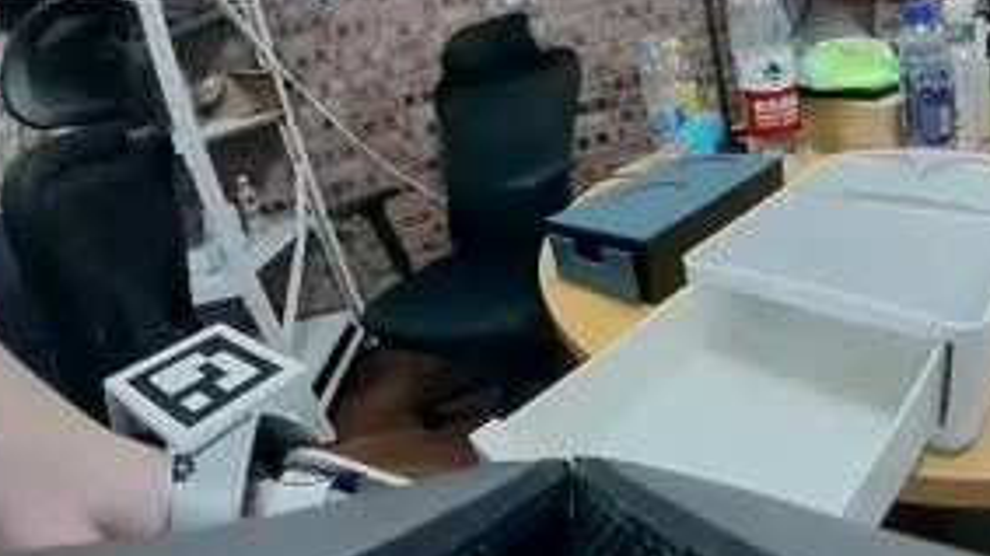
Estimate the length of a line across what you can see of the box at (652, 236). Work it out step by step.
Actual span ≈ 26.1 cm
Endpoints: (564, 277), (780, 177)
Apparent span = √((780 - 564)² + (277 - 177)²) = 238 px
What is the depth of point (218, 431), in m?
0.150
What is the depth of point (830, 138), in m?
0.741
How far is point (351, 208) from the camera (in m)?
1.310
